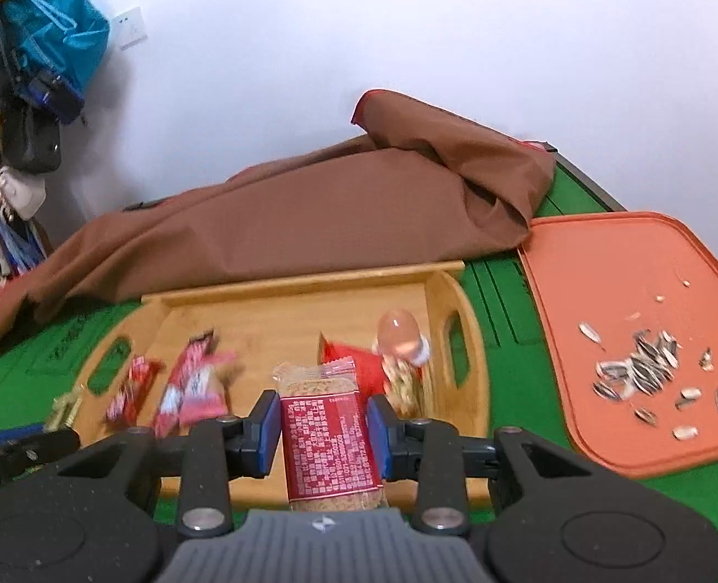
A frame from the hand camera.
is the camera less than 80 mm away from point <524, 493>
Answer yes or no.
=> yes
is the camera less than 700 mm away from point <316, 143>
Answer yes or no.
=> no
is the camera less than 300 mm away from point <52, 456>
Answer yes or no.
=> yes
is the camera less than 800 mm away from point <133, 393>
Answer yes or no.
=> yes
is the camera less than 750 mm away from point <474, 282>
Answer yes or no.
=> yes
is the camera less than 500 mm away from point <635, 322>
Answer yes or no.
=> yes
